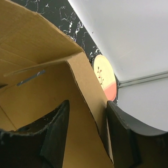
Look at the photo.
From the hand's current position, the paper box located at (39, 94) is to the left.
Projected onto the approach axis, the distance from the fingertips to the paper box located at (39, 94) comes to 33 millimetres.
